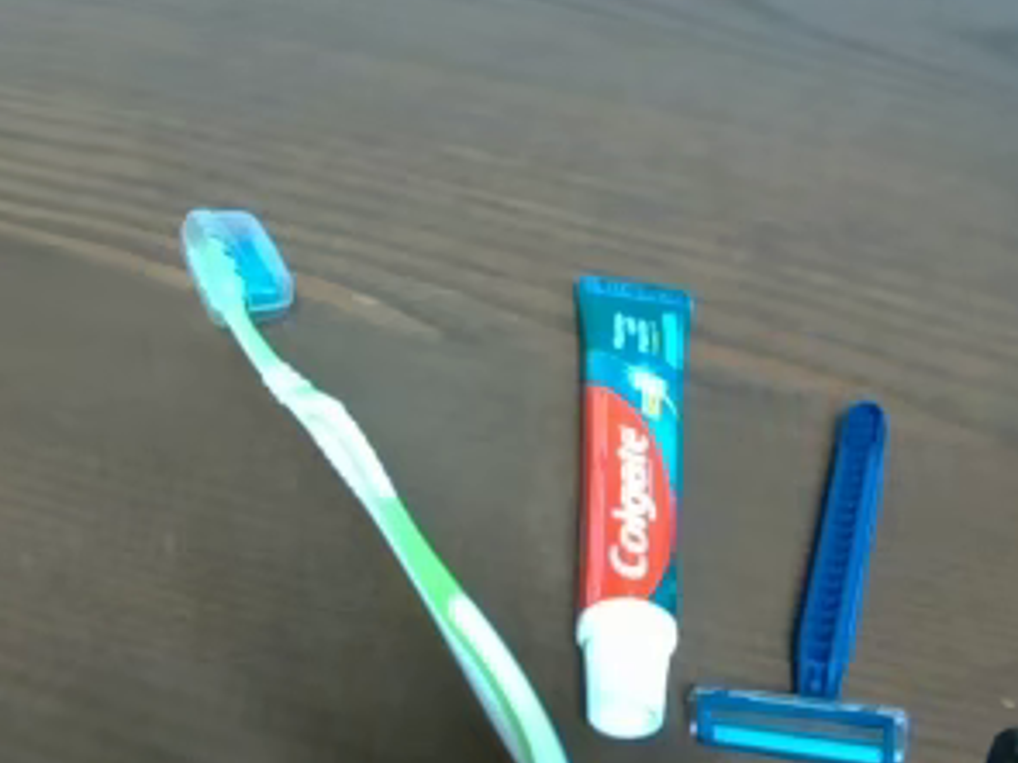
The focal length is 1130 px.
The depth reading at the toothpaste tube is 32 centimeters.
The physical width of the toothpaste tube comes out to 2 centimeters.
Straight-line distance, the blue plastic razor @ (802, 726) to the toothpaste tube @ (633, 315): 12 centimeters.
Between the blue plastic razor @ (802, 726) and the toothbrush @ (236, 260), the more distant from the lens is the toothbrush.
